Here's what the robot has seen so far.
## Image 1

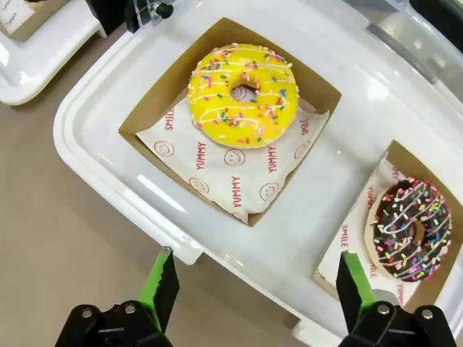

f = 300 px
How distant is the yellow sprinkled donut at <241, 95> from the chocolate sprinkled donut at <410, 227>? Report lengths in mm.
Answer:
They're about 185 mm apart.
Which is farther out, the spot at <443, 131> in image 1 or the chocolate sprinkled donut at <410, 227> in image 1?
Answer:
The spot at <443, 131> in image 1 is further away.
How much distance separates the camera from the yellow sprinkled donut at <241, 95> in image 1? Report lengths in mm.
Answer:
Around 250 mm.
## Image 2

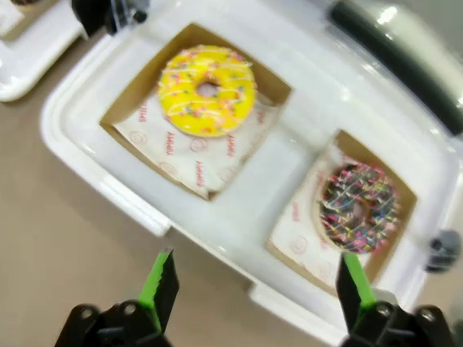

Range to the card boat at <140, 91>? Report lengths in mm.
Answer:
The depth is 273 mm.
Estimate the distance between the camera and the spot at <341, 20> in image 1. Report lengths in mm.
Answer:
I'd estimate 284 mm.
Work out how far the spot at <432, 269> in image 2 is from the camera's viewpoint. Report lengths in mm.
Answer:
Roughly 277 mm from the viewpoint.
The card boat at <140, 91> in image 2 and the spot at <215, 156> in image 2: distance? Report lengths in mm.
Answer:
Best guess: 99 mm.
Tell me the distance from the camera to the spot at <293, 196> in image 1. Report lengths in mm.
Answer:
Looks like 246 mm.
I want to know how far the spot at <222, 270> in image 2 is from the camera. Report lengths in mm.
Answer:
Estimated at 283 mm.
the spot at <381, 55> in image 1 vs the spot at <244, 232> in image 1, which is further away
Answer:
The spot at <381, 55> in image 1, it's more distant.
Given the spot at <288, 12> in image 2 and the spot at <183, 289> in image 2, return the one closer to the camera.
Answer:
Going with the spot at <183, 289> in image 2.
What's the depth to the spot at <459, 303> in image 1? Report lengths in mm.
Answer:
Around 228 mm.
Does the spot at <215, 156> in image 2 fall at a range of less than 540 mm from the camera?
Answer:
Yes.
